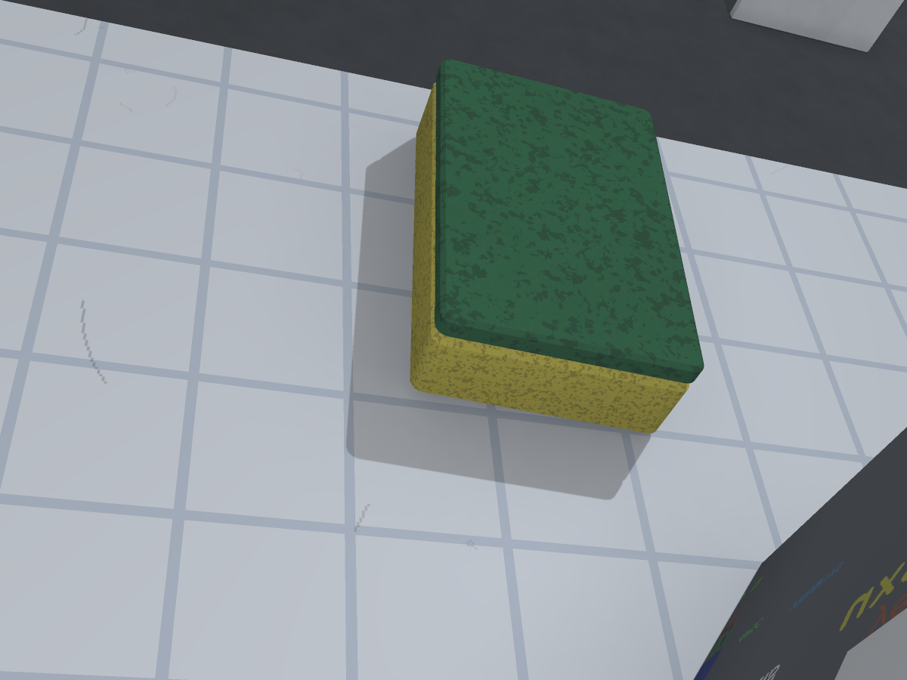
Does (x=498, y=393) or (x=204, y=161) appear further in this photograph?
(x=204, y=161)

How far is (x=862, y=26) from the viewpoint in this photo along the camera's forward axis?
1.80 meters

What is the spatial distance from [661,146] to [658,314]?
0.11 metres

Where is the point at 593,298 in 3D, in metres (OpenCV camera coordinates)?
(0.031, -0.009, 0.230)

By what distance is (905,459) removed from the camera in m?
0.17

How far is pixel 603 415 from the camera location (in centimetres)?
23.8

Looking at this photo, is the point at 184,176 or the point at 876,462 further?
the point at 184,176

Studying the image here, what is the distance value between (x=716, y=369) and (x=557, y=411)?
5.3 cm

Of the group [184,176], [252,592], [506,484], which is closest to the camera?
[252,592]

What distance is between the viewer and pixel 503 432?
0.23m

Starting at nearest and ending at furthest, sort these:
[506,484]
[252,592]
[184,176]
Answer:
[252,592] < [506,484] < [184,176]

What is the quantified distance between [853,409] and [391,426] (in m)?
0.13

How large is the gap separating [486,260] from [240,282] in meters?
0.06

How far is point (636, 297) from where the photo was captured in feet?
0.77

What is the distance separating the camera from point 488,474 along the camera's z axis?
8.84 inches

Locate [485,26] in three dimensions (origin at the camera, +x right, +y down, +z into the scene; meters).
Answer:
(0.046, -0.453, 1.529)

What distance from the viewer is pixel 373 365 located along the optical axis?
0.23m

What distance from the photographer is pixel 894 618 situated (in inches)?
4.81

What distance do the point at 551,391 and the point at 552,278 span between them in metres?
0.03

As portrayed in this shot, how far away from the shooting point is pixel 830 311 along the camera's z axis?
0.973ft

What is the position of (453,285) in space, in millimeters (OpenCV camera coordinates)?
(0, -11, 220)

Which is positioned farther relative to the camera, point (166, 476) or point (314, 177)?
point (314, 177)
